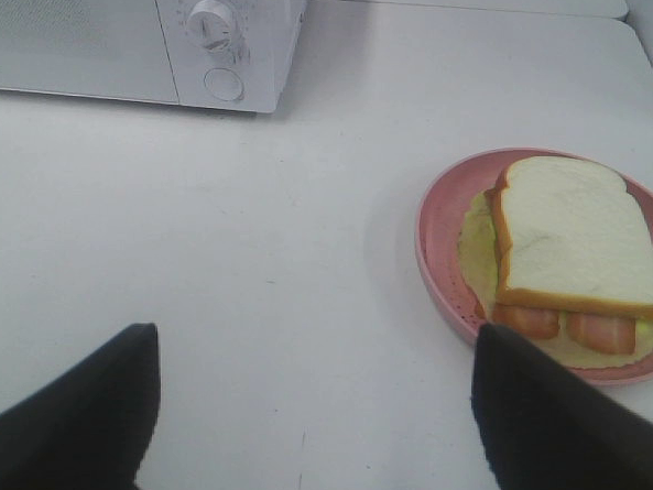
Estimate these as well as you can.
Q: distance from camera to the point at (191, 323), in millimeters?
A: Approximately 400 millimeters
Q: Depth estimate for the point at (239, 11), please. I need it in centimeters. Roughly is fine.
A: Approximately 44 centimeters
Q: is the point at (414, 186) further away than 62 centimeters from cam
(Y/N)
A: N
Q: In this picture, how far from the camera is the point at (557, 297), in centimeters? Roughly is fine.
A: Approximately 37 centimeters
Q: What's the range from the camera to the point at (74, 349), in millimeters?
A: Approximately 386 millimeters
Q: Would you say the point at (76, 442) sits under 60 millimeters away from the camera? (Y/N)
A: N
